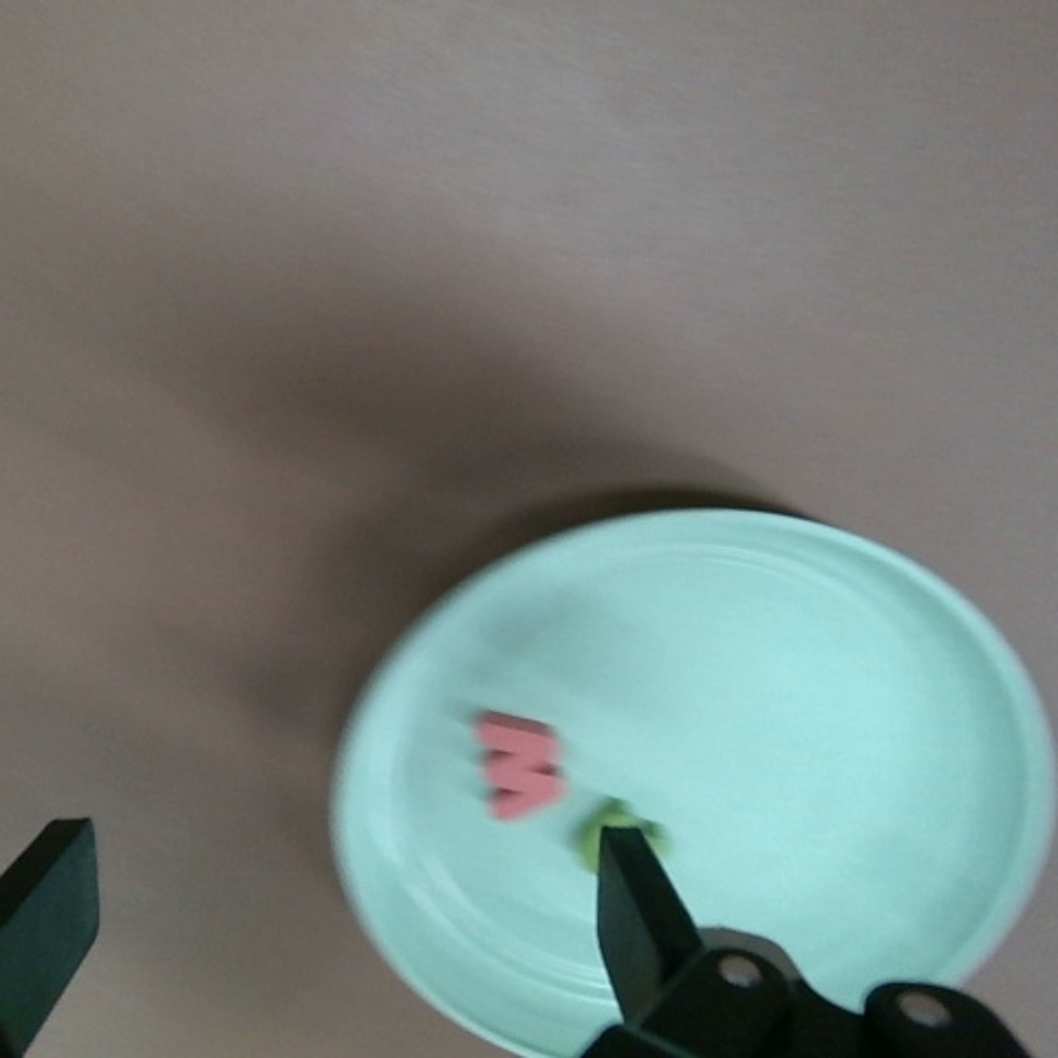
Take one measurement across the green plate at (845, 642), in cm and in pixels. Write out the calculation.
Actual span ≈ 19.7 cm
Edges: (333, 831), (1044, 712)
Apparent span = √((1044 − 333)² + (831 − 712)²) = 721 px
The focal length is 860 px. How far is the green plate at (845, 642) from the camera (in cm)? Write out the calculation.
Distance = focal length × actual span ÷ apparent span = 860 × 19.7 ÷ 721 = 23.5 cm
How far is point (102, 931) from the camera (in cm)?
30.8
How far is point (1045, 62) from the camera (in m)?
0.20
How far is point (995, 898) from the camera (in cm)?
24.6
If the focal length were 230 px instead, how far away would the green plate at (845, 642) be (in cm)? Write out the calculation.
Distance = focal length × actual span ÷ apparent span = 230 × 19.7 ÷ 721 = 6.3 cm
